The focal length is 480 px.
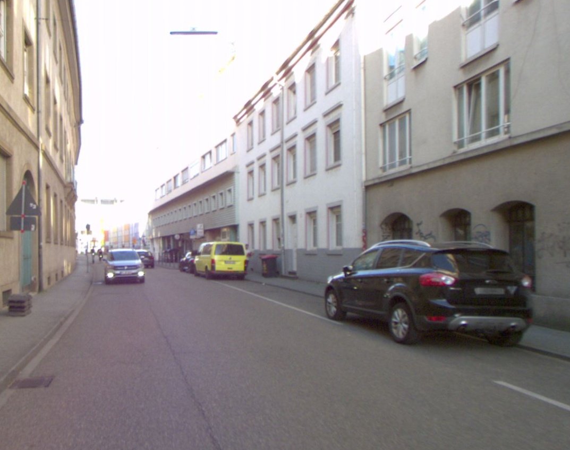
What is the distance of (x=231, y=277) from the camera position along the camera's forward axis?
26759 millimetres

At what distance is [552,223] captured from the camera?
1047cm

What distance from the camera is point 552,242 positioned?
34.2 ft

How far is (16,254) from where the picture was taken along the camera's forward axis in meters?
11.6

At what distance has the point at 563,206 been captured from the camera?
10.2 meters

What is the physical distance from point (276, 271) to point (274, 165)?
18.1 ft

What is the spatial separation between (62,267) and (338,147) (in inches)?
523

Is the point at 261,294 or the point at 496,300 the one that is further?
the point at 261,294

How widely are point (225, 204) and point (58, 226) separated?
586 inches

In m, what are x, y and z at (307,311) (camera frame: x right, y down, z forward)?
(0.40, 2.27, 13.22)

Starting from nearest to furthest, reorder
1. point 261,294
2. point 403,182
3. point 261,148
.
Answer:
point 403,182, point 261,294, point 261,148

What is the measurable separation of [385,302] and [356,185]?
8876 millimetres

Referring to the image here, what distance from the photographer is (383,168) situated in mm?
16201

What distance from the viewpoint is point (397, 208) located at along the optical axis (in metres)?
15.3

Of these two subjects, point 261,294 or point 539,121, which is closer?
point 539,121

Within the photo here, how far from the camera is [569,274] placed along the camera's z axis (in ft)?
33.2

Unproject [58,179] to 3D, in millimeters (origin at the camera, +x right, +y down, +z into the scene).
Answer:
(-10216, -2140, 20105)

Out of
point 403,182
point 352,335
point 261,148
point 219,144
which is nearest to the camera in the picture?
point 352,335

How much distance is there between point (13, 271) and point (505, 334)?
10.5 meters

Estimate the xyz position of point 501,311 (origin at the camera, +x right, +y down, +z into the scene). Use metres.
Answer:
(2.87, 1.27, 8.11)

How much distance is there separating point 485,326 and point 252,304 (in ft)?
24.9

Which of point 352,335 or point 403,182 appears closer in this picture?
point 352,335

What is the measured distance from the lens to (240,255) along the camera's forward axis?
23889 mm
